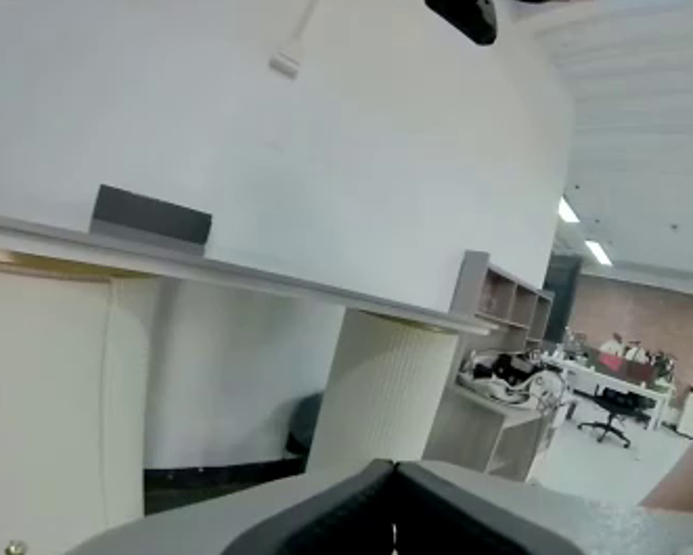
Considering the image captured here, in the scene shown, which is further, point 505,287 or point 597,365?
point 597,365

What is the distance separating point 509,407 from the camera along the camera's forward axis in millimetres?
1094

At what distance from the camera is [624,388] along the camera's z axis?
2468mm

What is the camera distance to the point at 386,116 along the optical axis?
1.069 m

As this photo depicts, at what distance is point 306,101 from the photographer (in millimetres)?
910

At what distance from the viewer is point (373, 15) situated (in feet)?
3.200

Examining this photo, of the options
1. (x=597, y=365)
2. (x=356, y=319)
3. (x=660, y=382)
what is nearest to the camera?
(x=356, y=319)

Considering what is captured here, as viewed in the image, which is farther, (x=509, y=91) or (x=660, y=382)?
(x=660, y=382)

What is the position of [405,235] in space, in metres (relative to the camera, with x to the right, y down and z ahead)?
(0.220, -0.162, 1.186)

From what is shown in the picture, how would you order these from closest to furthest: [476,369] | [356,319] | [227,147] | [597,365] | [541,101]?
1. [356,319]
2. [227,147]
3. [476,369]
4. [541,101]
5. [597,365]

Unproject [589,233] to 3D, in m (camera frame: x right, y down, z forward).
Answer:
(4.007, -0.826, 4.361)

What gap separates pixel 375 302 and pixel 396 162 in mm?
805

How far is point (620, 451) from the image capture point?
2218mm

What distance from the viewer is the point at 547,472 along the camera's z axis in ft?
5.819

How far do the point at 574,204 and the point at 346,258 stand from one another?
419.3 cm

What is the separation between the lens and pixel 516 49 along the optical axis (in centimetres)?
145.7

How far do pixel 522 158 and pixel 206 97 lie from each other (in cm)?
161.2

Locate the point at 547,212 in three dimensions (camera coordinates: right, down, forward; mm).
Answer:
(1330, -464, 1854)

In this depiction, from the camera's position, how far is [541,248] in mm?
1866

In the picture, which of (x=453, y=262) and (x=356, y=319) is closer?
(x=356, y=319)

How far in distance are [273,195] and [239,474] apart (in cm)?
90.2

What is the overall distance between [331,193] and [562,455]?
2.810m

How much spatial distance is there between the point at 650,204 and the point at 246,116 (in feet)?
14.139
